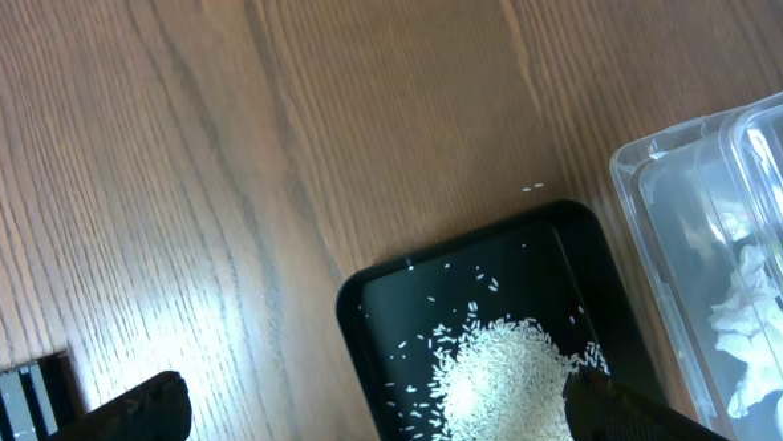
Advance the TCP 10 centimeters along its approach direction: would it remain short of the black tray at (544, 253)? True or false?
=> True.
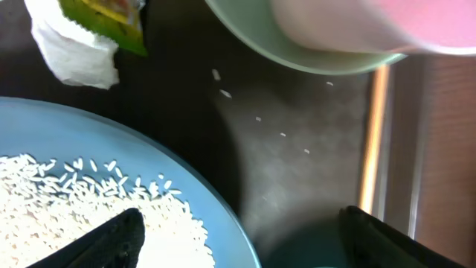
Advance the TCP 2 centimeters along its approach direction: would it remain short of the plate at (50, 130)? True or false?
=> True.
